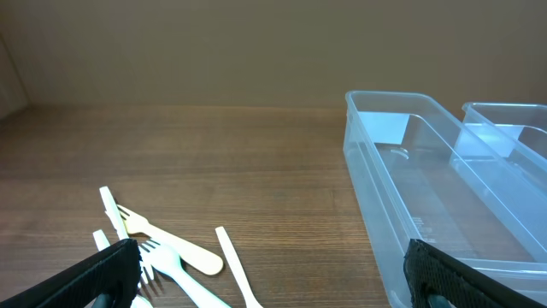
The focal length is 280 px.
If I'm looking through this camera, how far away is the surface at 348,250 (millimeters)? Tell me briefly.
The surface at 348,250 is at a depth of 300 millimeters.
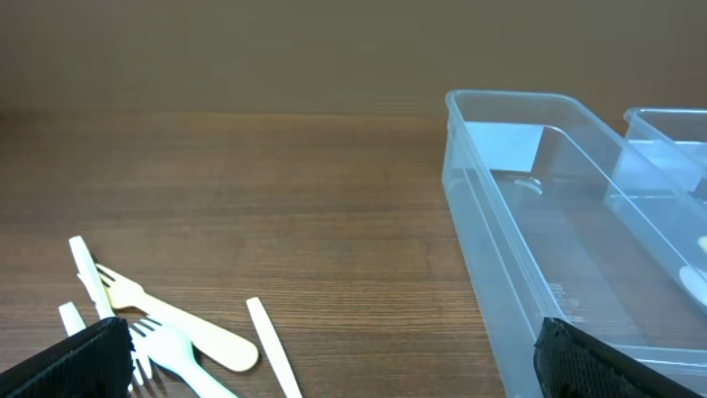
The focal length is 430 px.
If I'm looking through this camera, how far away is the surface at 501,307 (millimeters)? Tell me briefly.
The surface at 501,307 is at a depth of 271 millimeters.
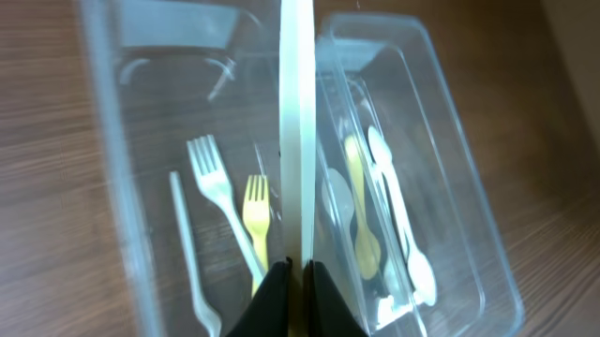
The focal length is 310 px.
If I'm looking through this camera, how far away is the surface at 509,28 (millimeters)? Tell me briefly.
The surface at 509,28 is at a depth of 607 millimeters.
